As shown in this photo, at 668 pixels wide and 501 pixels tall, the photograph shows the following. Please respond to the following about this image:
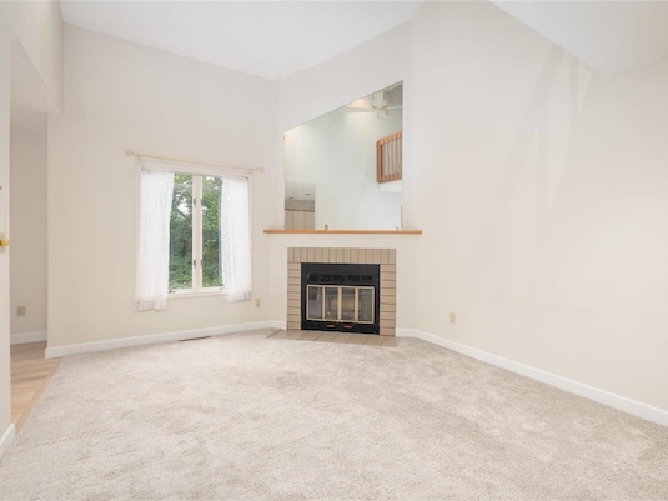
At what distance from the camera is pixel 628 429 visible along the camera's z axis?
2.11 m

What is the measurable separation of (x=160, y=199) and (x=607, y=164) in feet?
13.5

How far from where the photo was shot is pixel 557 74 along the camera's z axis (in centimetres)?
272

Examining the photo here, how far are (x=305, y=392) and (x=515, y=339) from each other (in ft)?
5.80

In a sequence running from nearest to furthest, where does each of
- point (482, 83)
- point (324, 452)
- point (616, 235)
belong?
point (324, 452) < point (616, 235) < point (482, 83)

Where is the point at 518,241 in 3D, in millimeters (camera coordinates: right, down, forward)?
(1521, -72, 3069)

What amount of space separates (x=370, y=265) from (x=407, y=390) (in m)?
1.93

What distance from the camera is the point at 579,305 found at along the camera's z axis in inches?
103

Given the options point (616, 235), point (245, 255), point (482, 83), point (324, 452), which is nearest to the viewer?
point (324, 452)

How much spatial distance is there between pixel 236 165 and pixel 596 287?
392 cm

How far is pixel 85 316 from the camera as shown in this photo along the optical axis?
403 cm

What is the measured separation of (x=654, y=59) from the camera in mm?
2164

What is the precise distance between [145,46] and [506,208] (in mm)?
4058

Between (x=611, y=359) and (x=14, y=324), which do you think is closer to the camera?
(x=611, y=359)

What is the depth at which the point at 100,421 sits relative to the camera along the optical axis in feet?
7.92

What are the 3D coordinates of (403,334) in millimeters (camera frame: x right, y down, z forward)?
(804, 953, 4346)

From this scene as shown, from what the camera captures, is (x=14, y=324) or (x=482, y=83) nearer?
(x=482, y=83)

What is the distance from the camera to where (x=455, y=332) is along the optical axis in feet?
12.3

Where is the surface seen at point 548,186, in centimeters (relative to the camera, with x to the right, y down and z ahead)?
(163, -48, 282)

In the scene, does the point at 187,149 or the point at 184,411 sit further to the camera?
the point at 187,149

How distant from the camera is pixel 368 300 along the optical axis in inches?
178

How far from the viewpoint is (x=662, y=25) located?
1864 millimetres

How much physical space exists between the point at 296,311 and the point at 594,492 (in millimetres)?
3606
